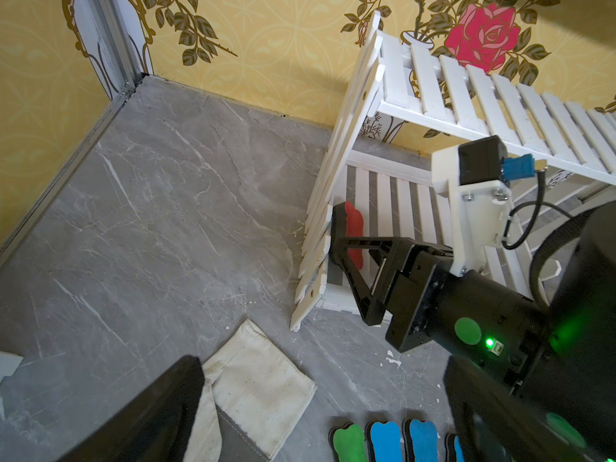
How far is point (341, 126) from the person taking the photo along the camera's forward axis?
256 mm

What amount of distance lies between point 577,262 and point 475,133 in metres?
0.13

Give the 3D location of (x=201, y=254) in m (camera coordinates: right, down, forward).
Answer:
(-0.158, 0.032, 0.396)

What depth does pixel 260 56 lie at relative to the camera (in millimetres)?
506

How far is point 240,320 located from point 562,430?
32.5 cm

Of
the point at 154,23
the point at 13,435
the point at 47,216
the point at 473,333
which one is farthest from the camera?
the point at 154,23

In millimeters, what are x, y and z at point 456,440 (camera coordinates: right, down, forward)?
(194, 255, 334)

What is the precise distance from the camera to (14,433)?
0.908ft

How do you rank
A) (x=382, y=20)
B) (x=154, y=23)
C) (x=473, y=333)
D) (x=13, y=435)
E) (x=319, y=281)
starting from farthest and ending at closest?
1. (x=154, y=23)
2. (x=382, y=20)
3. (x=13, y=435)
4. (x=319, y=281)
5. (x=473, y=333)

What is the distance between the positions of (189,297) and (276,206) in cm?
19.2

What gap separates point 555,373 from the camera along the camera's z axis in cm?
12.3

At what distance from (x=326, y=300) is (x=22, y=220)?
47.6 cm

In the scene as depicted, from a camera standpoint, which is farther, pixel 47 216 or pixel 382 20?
pixel 382 20

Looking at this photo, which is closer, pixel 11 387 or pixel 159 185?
pixel 11 387

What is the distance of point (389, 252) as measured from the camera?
184mm

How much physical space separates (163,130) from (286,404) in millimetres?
472

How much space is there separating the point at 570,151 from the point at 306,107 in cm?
47.9

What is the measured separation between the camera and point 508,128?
0.21 meters

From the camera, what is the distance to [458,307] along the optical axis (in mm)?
162

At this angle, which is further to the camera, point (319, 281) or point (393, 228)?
point (393, 228)

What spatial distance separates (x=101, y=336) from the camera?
32.6 centimetres

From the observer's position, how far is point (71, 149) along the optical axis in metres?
0.47

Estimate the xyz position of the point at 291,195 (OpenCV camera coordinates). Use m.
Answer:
(-0.030, -0.061, 0.479)
